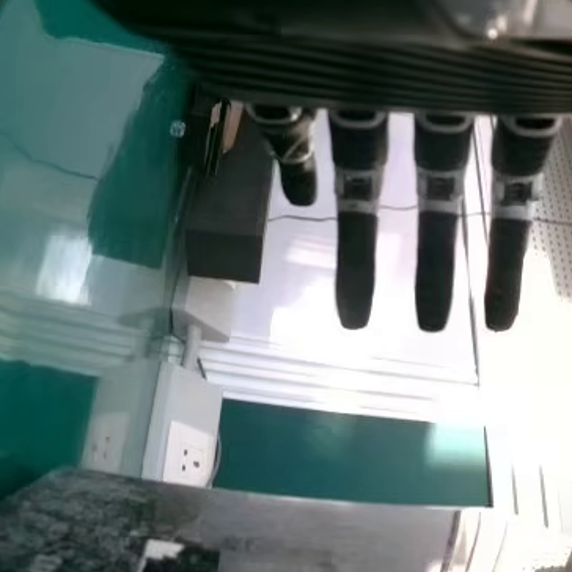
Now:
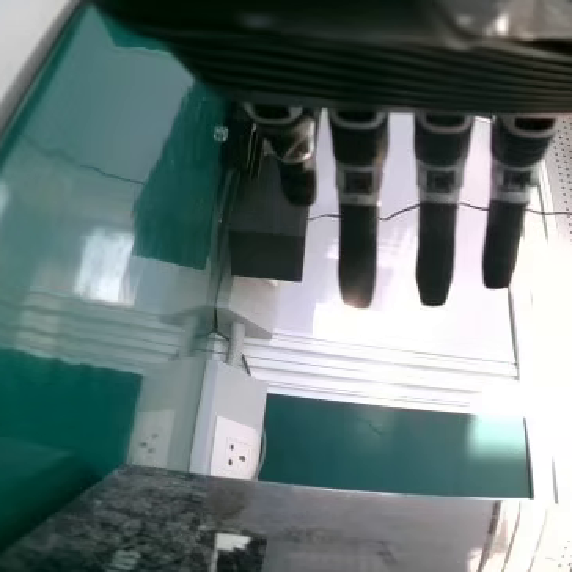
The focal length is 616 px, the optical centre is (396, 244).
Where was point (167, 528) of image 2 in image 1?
[95, 533]
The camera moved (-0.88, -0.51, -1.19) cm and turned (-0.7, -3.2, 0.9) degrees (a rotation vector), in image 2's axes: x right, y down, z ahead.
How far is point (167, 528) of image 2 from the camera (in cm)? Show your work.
Match in image 1: (95, 533)
Lens distortion: too large to triangulate
Depth by eye ≈ 20.5 cm
